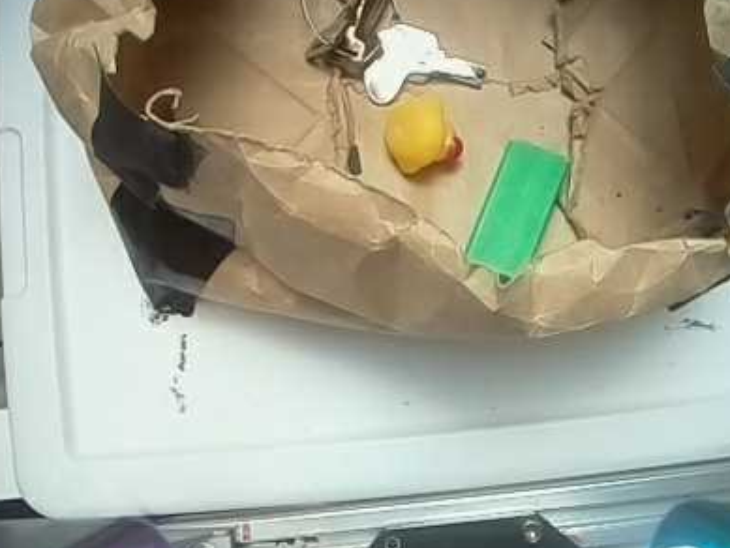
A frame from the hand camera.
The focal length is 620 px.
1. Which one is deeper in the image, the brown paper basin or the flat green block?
The flat green block
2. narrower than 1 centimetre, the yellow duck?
No
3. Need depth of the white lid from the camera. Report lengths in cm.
~28.3 centimetres
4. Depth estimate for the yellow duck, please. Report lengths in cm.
~27.1 centimetres
